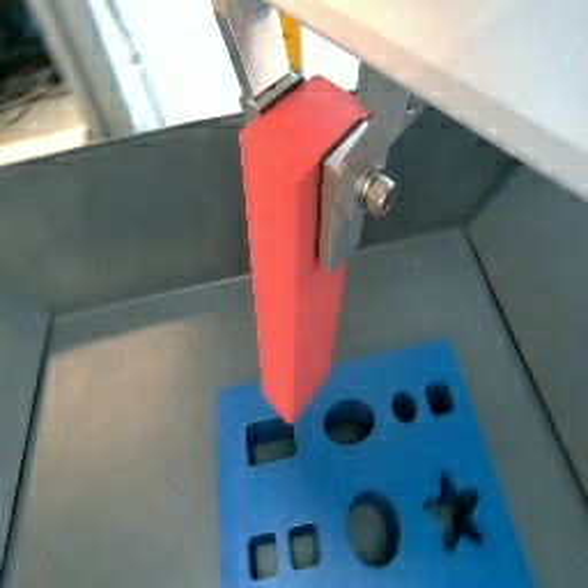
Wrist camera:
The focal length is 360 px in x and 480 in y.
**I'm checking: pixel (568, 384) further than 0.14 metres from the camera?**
yes

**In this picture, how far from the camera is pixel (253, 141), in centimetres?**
11.4 centimetres from the camera.

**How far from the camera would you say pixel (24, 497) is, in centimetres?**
Roughly 35.6 centimetres from the viewpoint.

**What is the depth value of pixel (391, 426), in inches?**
12.4 inches, roughly.

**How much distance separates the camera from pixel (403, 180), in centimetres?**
Its depth is about 41.9 centimetres.

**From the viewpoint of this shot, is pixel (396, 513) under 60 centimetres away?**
yes

